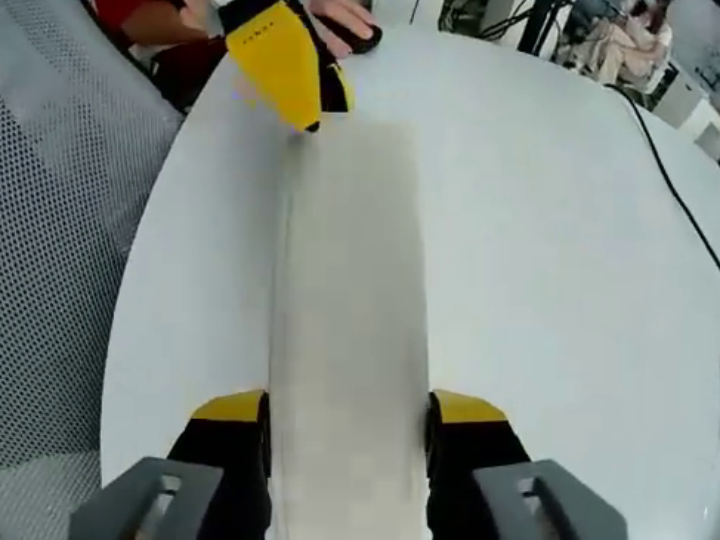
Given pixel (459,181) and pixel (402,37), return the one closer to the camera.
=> pixel (459,181)
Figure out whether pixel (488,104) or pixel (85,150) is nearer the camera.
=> pixel (85,150)
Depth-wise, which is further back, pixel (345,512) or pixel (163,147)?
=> pixel (163,147)
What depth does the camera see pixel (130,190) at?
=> 17.6 centimeters
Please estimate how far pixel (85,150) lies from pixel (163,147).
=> 7.3 centimeters
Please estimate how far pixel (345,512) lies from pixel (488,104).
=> 31.1 centimeters
